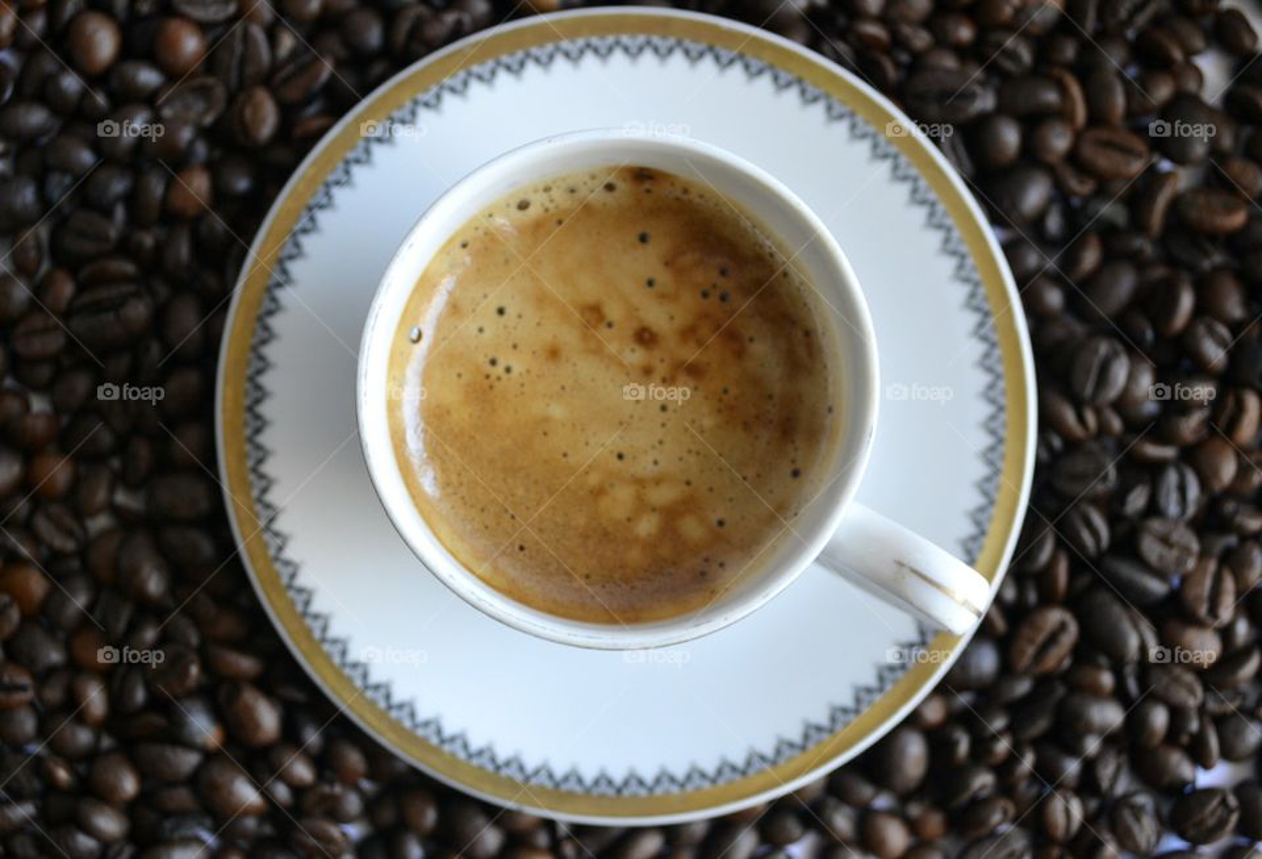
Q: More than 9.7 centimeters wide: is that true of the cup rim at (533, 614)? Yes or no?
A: no
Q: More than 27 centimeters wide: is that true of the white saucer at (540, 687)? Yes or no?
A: no
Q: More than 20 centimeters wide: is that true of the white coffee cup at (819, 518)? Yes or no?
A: no
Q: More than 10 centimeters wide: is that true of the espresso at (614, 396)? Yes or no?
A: no
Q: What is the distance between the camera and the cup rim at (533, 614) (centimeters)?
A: 24.5 centimeters
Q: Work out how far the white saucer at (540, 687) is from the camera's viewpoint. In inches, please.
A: 10.5 inches
